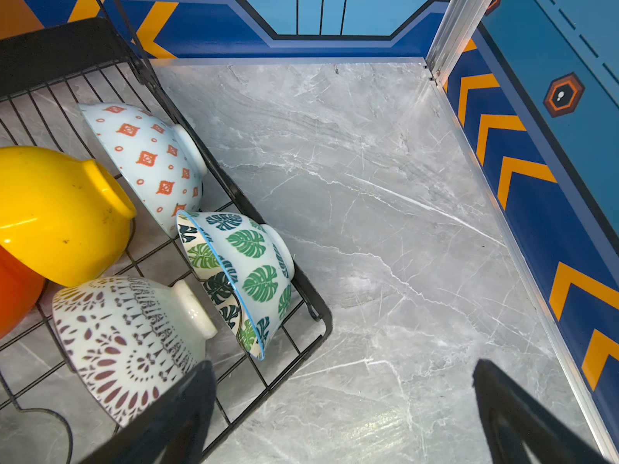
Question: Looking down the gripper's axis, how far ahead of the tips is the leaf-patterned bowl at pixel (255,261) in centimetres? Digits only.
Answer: 8.4

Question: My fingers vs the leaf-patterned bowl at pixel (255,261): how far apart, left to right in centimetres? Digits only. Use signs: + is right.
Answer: -6.2

